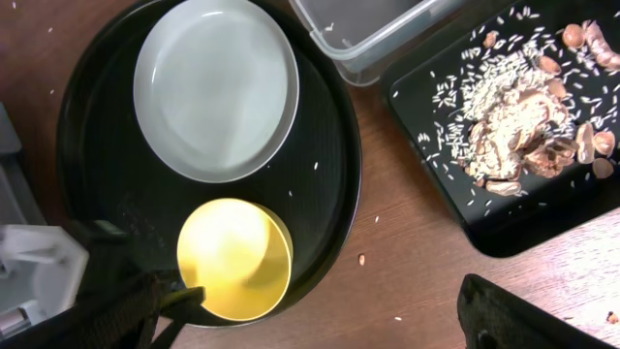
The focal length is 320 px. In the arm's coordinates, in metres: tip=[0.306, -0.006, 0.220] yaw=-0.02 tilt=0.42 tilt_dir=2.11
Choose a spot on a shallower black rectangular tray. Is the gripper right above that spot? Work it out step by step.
Shallower black rectangular tray: pixel (509, 223)
Spot straight below the gripper: (359, 196)
Offset right in the picture ≈ 0.133 m
Offset up in the picture ≈ -0.022 m
Picture right, in the arm's axes = (cos(yaw), sin(yaw)) = (cos(-0.02), sin(-0.02)) = (1.000, -0.020)
Picture up, in the arm's axes = (-sin(yaw), cos(yaw)) = (0.020, 1.000)
Move = offset right × picture right + offset up × picture up = 0.133 × (1.000, -0.020) + (-0.022) × (0.020, 1.000) = (0.133, -0.025) m
New position = tip + move = (0.306, -0.006) + (0.133, -0.025) = (0.439, -0.031) m
Distance to move = √(0.133² + (-0.025)²) = 0.135 m
Lined up (within 0.02 m)? 0.135 ≥ 0.02, so no
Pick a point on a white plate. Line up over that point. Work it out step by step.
White plate: pixel (216, 79)
Spot straight below the gripper: (359, 196)
Offset right in the picture ≈ -0.152 m
Offset up in the picture ≈ 0.117 m
Picture right, in the arm's axes = (cos(yaw), sin(yaw)) = (cos(-0.02), sin(-0.02)) = (1.000, -0.020)
Picture up, in the arm's axes = (-sin(yaw), cos(yaw)) = (0.020, 1.000)
Move = offset right × picture right + offset up × picture up = -0.152 × (1.000, -0.020) + 0.117 × (0.020, 1.000) = (-0.150, 0.120) m
New position = tip + move = (0.306, -0.006) + (-0.150, 0.120) = (0.156, 0.114) m
Distance to move = √((-0.150)² + 0.120²) = 0.192 m
Lined up before the move (within 0.02 m)? 0.192 ≥ 0.02, so no
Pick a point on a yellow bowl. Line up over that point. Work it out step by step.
Yellow bowl: pixel (235, 243)
Spot straight below the gripper: (359, 196)
Offset right in the picture ≈ -0.131 m
Offset up in the picture ≈ -0.059 m
Picture right, in the arm's axes = (cos(yaw), sin(yaw)) = (cos(-0.02), sin(-0.02)) = (1.000, -0.020)
Picture up, in the arm's axes = (-sin(yaw), cos(yaw)) = (0.020, 1.000)
Move = offset right × picture right + offset up × picture up = -0.131 × (1.000, -0.020) + (-0.059) × (0.020, 1.000) = (-0.132, -0.056) m
New position = tip + move = (0.306, -0.006) + (-0.132, -0.056) = (0.174, -0.062) m
Distance to move = √((-0.132)² + (-0.056)²) = 0.143 m
Lined up before the move (within 0.02 m)? 0.143 ≥ 0.02, so no
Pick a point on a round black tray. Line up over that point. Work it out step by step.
Round black tray: pixel (123, 189)
Spot straight below the gripper: (359, 196)
Offset right in the picture ≈ -0.283 m
Offset up in the picture ≈ -0.007 m (measured in the arm's xy plane; from this camera angle, the point appears above the landing spot)
Picture right, in the arm's axes = (cos(yaw), sin(yaw)) = (cos(-0.02), sin(-0.02)) = (1.000, -0.020)
Picture up, in the arm's axes = (-sin(yaw), cos(yaw)) = (0.020, 1.000)
Move = offset right × picture right + offset up × picture up = -0.283 × (1.000, -0.020) + (-0.007) × (0.020, 1.000) = (-0.283, -0.001) m
New position = tip + move = (0.306, -0.006) + (-0.283, -0.001) = (0.023, -0.007) m
Distance to move = √((-0.283)² + (-0.001)²) = 0.283 m
Lined up before the move (within 0.02 m)? 0.283 ≥ 0.02, so no
